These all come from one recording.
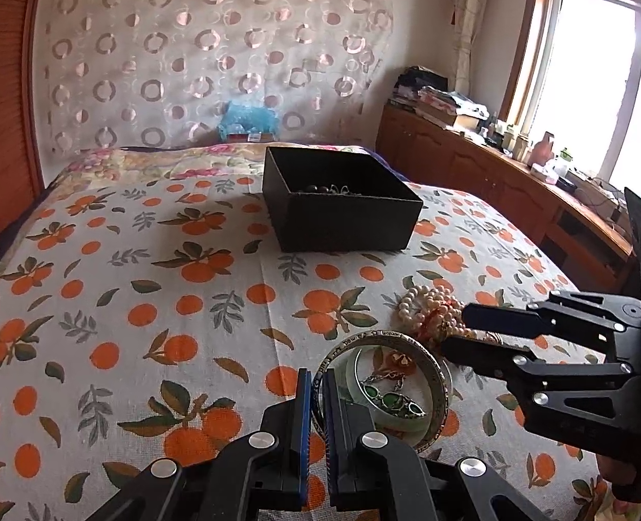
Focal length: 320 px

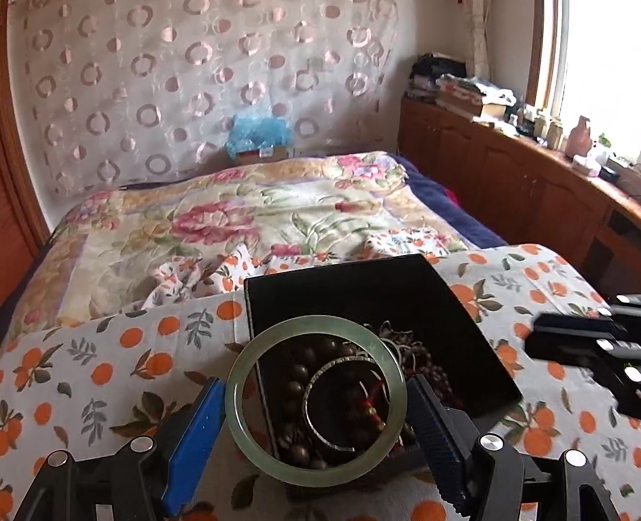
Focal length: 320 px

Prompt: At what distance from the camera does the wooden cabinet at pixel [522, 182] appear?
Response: 121.2 centimetres, roughly.

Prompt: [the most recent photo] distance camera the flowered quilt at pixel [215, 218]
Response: The camera is 95.7 centimetres from the flowered quilt at pixel [215, 218].

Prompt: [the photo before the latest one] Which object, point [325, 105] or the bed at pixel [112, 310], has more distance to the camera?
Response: It's point [325, 105].

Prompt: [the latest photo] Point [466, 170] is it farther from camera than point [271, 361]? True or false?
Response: true

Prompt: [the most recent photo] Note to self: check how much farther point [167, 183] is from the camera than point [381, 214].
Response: Around 17.9 centimetres deeper.

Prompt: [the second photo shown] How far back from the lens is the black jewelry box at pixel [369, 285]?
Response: 21.6 centimetres, roughly.

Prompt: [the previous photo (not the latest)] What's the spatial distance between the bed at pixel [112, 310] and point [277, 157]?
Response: Estimated: 23.3 centimetres.

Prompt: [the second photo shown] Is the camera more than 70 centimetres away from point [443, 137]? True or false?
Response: true

